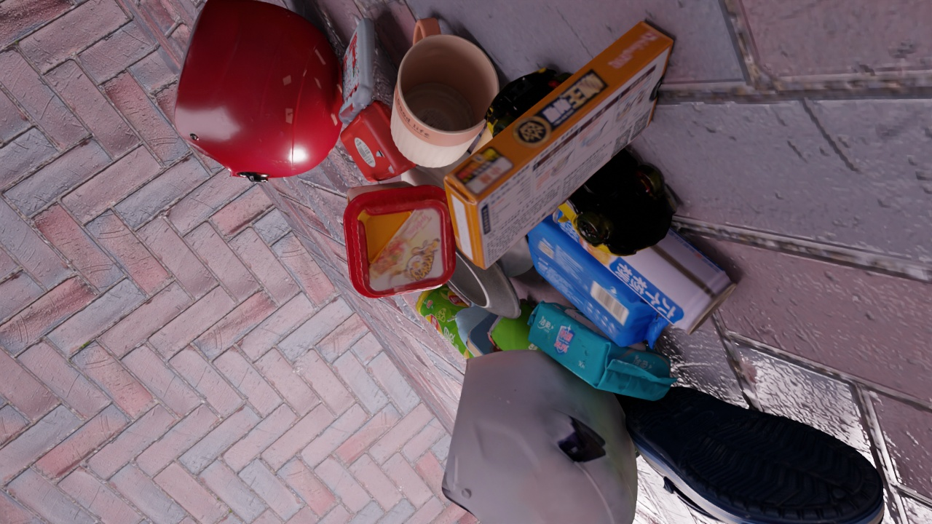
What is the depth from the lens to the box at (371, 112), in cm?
72.0
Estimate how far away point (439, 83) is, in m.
0.541
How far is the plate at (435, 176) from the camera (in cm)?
78.6
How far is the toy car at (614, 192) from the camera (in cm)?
47.1
